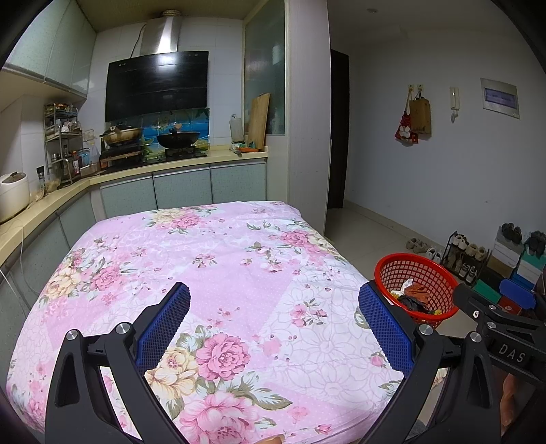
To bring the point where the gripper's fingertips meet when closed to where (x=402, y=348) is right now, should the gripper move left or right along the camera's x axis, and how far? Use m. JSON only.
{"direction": "right", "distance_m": 0.048}

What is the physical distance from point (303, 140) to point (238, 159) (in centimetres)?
42.9

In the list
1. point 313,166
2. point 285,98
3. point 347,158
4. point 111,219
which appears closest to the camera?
point 111,219

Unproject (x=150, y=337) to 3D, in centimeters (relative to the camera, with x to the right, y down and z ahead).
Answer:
(-4.7, 4.3, 6.3)

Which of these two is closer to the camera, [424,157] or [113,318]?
[113,318]

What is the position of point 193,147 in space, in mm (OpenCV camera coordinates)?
(-579, -575, 1379)

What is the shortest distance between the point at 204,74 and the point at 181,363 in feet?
5.952

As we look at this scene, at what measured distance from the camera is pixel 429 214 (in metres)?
1.624

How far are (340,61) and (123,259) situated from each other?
2.770 meters

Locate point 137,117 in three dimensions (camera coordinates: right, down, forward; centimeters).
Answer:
(-109.3, -88.4, 127.1)

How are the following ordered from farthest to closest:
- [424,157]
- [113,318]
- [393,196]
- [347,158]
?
[347,158] → [393,196] → [424,157] → [113,318]

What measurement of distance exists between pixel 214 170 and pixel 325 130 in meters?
0.727

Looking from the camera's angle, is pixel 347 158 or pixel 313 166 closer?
pixel 313 166

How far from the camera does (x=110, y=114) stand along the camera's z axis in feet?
3.515

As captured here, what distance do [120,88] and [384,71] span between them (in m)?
2.498

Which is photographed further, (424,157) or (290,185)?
(424,157)

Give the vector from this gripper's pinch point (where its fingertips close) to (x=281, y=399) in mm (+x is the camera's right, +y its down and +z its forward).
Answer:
(9, 135, 26)

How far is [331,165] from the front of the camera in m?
2.383

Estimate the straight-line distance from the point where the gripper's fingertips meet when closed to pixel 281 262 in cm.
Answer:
25.4

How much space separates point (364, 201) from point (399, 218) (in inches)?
20.42

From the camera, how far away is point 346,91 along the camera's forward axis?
2.049 meters

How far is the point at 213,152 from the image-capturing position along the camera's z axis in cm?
147.8

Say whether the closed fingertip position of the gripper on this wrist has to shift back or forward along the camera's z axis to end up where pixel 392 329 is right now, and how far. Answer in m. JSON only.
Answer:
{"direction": "back", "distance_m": 0.063}

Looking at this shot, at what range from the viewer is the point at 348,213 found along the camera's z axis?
2458mm

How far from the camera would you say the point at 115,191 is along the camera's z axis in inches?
38.91

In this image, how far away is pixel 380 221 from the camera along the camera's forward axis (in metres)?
2.206

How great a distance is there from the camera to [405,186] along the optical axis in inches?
71.74
